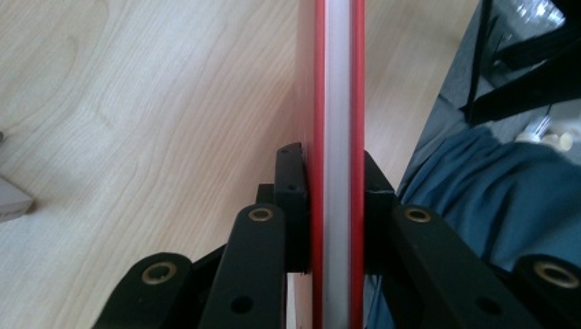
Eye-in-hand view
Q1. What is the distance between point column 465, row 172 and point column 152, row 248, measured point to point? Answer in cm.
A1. 36.5 cm

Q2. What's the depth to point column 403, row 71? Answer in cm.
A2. 36.2 cm

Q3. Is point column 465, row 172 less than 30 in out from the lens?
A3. yep

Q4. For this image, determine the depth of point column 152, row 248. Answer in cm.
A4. 26.3 cm

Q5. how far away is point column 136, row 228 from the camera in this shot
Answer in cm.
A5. 25.9 cm

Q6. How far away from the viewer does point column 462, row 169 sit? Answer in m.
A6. 0.376 m

